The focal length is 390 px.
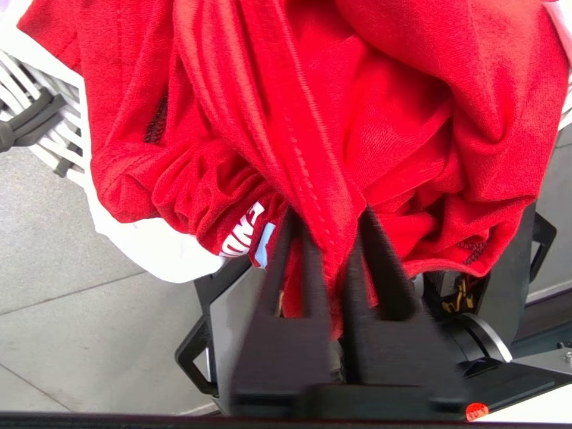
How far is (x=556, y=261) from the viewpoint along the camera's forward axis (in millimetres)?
1070

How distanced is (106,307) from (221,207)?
71.6 cm

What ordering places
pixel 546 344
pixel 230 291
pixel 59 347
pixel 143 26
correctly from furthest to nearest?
pixel 546 344, pixel 59 347, pixel 230 291, pixel 143 26

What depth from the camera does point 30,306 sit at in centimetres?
70.5

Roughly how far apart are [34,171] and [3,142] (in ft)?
1.40

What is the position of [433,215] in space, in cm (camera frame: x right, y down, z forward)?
(5.8, 0.0, 15.2)

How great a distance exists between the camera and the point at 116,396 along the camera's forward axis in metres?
0.98

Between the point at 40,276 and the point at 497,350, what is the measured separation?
69.5 centimetres

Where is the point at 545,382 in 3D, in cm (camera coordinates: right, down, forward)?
(23.0, 15.0, 33.8)

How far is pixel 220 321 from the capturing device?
467 millimetres

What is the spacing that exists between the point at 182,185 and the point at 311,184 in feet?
0.22

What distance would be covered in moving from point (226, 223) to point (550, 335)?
1.30 m

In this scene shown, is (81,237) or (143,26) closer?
(143,26)

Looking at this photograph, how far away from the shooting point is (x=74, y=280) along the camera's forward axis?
689 millimetres

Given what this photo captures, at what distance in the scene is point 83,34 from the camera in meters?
0.14

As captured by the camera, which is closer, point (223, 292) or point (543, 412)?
point (543, 412)

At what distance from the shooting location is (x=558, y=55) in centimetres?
12.4

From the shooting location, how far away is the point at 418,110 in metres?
0.12

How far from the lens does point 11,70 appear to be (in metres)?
0.17

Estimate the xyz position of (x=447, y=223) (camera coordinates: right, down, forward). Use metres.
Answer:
(0.062, 0.003, 0.148)

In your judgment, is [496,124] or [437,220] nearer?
[496,124]

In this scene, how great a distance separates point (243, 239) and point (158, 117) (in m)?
0.06

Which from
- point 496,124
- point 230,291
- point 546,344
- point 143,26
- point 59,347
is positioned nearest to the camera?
point 496,124
